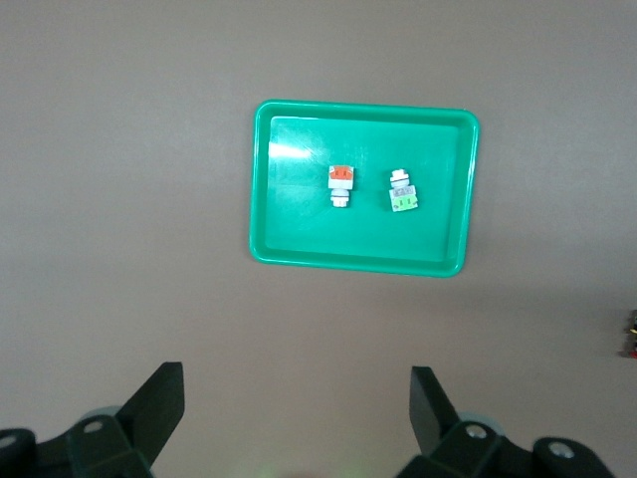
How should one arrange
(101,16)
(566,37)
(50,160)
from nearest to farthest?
(566,37), (101,16), (50,160)

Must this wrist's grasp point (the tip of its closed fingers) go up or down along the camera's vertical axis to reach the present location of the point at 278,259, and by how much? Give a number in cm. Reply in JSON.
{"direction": "up", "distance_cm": 3.6}

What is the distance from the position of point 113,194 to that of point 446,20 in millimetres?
591

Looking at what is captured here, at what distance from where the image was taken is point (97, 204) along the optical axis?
644 mm

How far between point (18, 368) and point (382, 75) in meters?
0.82

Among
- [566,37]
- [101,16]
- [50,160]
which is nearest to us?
[566,37]

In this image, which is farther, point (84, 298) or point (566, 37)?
point (84, 298)

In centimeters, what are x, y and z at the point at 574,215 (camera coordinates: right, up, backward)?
(39.5, 4.3, -59.8)

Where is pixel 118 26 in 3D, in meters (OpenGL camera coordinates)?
(-0.317, 0.339, -0.598)

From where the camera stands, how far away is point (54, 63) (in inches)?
24.12

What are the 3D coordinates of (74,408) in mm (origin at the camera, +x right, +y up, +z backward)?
(-457, -305, -705)

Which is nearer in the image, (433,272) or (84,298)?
(433,272)

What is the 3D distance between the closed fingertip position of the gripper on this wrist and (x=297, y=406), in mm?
560

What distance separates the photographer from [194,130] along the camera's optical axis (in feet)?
2.02

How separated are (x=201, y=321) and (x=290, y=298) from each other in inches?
6.33

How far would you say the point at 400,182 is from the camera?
57.9 centimetres

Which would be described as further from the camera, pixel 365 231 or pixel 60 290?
pixel 60 290

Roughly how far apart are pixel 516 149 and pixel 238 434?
0.67 m

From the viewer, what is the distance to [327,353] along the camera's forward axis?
25.88 inches

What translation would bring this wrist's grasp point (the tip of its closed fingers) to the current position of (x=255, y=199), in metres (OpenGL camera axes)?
(-0.094, 0.131, -0.446)

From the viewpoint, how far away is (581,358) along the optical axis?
2.072 ft

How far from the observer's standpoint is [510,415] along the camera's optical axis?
0.65 metres

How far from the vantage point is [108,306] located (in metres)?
0.67

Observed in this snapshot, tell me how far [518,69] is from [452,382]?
0.51 meters

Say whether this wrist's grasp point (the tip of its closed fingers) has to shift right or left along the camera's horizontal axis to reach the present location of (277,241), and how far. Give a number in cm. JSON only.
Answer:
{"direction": "left", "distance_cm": 6.3}

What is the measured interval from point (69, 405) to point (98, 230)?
33.7cm

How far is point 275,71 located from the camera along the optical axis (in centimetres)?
59.3
